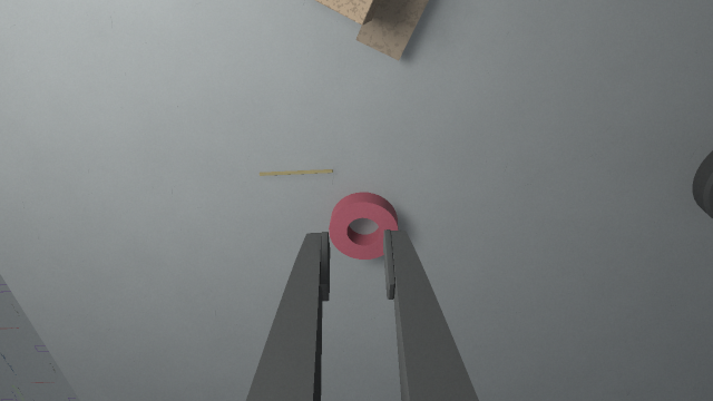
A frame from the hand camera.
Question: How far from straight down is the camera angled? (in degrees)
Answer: around 31 deg

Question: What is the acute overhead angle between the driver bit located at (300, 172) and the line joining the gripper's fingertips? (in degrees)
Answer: around 3 deg

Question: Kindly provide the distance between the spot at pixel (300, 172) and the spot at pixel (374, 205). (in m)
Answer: around 0.077m

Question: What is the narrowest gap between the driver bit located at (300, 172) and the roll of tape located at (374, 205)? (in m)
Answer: around 0.029m

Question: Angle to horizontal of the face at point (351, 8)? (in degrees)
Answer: around 9 deg

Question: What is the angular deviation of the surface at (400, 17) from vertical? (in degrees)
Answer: around 90 deg

